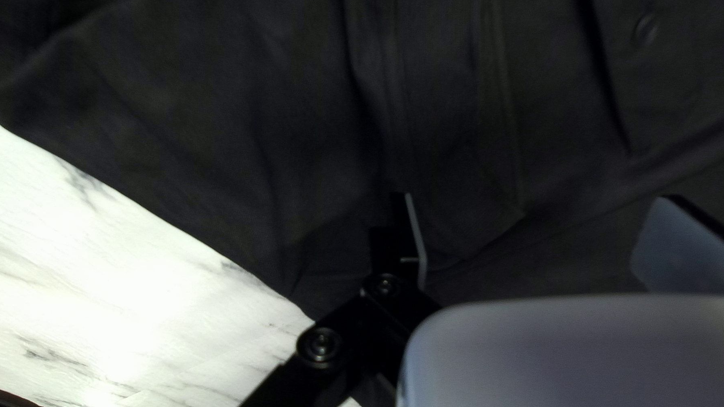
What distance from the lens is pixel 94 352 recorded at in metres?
0.291

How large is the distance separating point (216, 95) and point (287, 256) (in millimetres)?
89

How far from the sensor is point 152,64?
0.155 metres

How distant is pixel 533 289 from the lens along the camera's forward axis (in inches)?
10.50

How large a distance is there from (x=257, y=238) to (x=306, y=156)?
53 mm

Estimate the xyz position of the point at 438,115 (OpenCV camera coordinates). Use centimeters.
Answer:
(3.1, -3.6, 17.4)

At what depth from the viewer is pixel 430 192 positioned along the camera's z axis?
0.200 meters

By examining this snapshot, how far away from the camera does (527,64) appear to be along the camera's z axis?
0.170m

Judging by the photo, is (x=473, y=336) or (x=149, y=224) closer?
(x=473, y=336)

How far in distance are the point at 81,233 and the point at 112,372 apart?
0.477ft

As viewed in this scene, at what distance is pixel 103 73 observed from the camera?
0.511ft

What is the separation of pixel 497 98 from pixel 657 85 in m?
0.064

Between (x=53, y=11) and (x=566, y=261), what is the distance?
0.874 ft

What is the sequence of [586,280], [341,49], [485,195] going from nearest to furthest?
[341,49] < [485,195] < [586,280]

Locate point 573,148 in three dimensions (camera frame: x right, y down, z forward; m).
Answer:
(0.095, -0.025, 0.196)

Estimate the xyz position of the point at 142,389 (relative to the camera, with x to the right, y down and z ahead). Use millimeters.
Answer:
(-171, 145, 327)

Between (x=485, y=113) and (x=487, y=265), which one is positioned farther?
(x=487, y=265)

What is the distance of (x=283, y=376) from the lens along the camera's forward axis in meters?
0.091

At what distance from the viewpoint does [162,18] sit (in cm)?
14.7

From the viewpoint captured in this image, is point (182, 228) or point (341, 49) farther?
point (182, 228)

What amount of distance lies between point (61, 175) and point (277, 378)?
0.169 meters

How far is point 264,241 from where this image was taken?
213 millimetres

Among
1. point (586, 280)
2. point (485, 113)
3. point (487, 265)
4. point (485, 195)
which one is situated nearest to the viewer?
point (485, 113)
